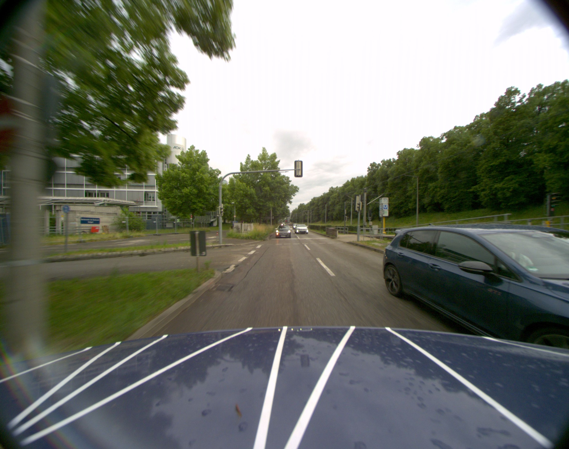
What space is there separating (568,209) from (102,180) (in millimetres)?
40384

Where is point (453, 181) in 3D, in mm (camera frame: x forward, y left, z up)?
(35922, -30154, 8182)

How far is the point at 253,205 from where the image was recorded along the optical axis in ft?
87.5

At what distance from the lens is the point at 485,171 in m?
29.7

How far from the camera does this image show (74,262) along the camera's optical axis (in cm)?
956

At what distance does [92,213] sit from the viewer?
25.5 meters

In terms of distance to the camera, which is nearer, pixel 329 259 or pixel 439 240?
pixel 439 240

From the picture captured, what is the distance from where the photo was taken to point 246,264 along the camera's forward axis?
28.2 ft

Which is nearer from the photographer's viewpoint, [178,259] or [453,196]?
[178,259]

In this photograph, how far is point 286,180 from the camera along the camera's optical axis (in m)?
25.8

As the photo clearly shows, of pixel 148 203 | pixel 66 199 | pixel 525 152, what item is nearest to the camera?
pixel 525 152

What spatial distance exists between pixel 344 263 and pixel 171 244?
43.8 feet

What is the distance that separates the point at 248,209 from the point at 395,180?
42.6 meters

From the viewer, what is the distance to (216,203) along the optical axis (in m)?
34.0

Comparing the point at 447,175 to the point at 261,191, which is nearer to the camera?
the point at 261,191

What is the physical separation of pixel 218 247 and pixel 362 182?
2631 inches

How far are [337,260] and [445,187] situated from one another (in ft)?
131

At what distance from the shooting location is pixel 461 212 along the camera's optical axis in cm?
3474

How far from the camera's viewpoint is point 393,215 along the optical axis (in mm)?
53088

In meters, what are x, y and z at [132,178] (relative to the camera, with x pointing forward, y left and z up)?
(6.64, 5.08, 1.59)

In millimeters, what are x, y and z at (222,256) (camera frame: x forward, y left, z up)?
(10846, 3446, -1625)

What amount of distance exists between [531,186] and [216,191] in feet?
142

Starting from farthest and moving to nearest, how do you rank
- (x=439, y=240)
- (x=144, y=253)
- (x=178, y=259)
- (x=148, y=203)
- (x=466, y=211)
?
(x=148, y=203) → (x=466, y=211) → (x=144, y=253) → (x=178, y=259) → (x=439, y=240)
